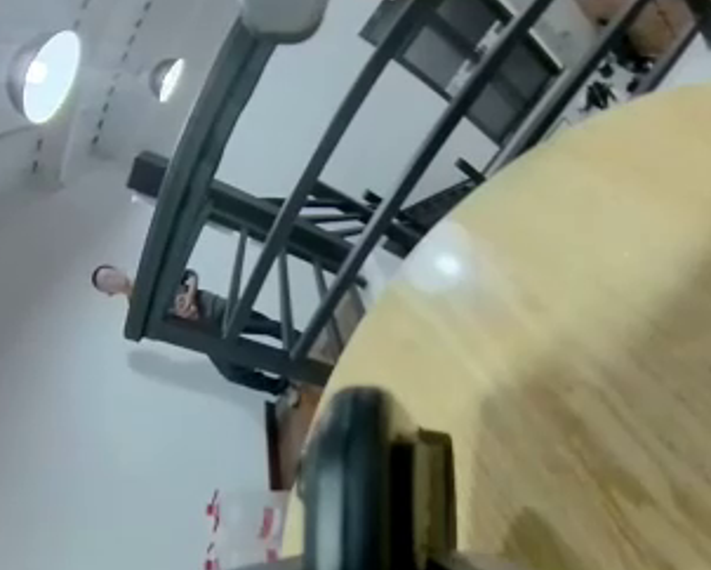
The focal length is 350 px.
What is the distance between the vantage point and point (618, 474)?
0.330ft

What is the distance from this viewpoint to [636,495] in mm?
90

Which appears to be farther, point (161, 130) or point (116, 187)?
point (161, 130)

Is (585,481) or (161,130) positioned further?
(161,130)

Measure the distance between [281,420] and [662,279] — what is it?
7.835 ft

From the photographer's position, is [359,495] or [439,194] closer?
[359,495]

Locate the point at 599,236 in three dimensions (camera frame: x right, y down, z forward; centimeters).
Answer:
(11.6, -2.9, 15.4)

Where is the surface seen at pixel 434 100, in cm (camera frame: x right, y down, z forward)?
(105.9, -265.5, 494.9)

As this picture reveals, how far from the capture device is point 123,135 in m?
4.358

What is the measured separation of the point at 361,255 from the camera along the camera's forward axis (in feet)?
2.527

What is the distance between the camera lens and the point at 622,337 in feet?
0.410

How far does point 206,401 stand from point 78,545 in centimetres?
114.3

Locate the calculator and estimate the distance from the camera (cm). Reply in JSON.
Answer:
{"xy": [347, 498], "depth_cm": 7.1}

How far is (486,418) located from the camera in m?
0.168

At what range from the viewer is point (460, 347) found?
20.7 cm

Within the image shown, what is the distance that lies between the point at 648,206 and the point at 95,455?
6.916 ft

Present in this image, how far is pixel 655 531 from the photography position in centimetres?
7.7

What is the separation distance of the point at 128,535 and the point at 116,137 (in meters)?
4.897
